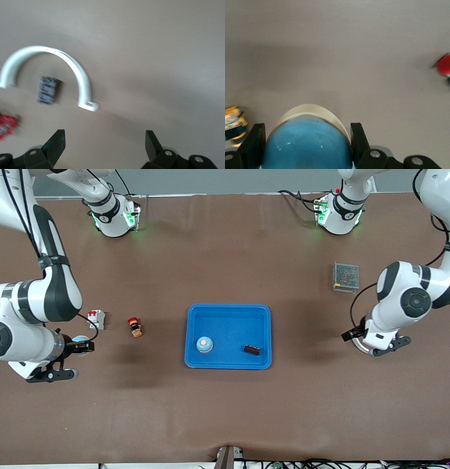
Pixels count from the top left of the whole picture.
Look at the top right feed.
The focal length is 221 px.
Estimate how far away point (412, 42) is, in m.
0.345
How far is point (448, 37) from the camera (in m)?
0.346
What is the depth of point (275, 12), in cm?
32.1
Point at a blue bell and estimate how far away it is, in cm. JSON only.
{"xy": [306, 153], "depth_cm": 12.3}
